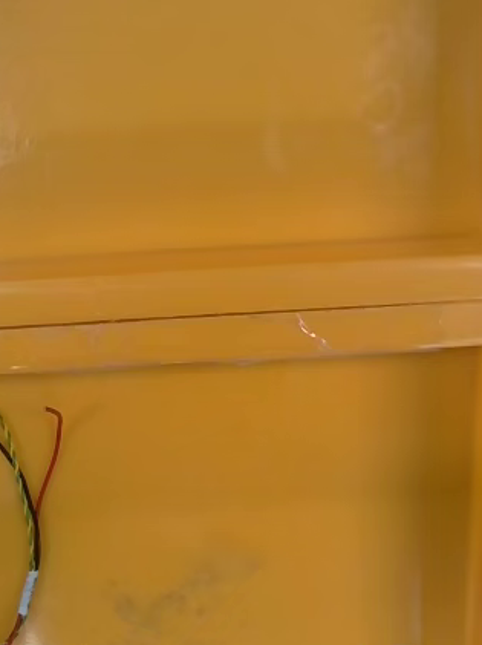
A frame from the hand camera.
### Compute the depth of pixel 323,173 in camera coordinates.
It's roughly 25.7 cm from the lens.

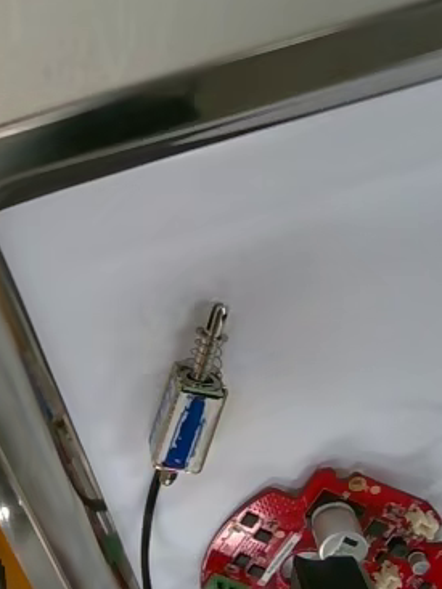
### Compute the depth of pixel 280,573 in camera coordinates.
It's roughly 23.7 cm from the lens.

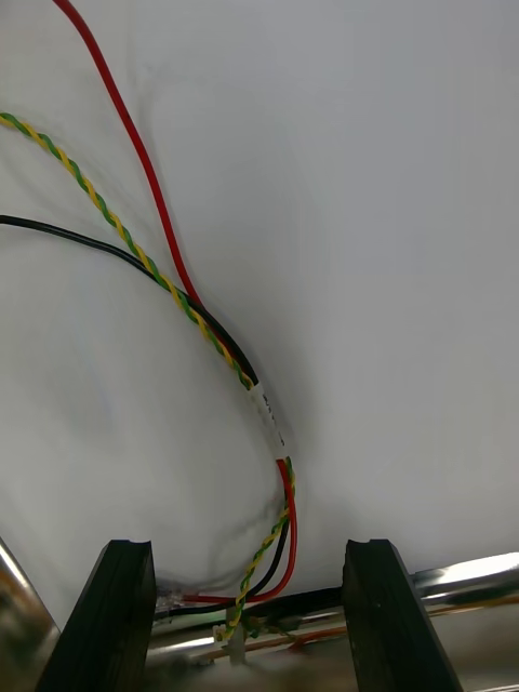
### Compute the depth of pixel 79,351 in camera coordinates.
It's roughly 11.6 cm from the lens.

